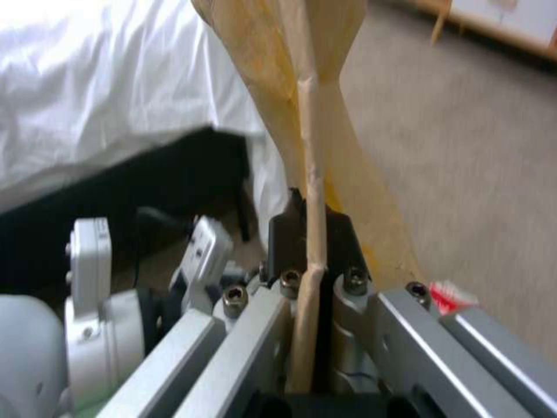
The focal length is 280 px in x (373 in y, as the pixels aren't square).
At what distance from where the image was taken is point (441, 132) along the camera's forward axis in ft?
3.65

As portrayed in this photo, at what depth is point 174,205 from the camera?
68.0 centimetres

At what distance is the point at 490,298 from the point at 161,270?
906mm

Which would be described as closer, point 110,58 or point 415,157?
point 110,58

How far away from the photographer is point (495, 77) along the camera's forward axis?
1308mm

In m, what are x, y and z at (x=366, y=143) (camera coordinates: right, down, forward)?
(0.343, -0.195, 1.111)

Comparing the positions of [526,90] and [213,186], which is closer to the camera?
[213,186]

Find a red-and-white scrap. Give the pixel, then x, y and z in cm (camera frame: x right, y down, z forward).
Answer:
[453, 294], at (42.0, 15.2, 67.7)

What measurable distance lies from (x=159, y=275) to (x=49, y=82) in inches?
19.31

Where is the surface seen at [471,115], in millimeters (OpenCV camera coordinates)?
(793, -291, 1158)

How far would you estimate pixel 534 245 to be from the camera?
0.79 m

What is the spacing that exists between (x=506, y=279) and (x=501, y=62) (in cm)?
105.3

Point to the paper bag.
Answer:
(301, 86)

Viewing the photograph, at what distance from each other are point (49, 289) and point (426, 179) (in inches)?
43.55

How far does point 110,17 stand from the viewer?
0.48 metres

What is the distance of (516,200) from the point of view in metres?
0.89

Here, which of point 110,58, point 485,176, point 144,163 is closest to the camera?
point 110,58

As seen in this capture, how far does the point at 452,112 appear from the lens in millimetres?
1181

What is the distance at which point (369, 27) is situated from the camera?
1769 mm
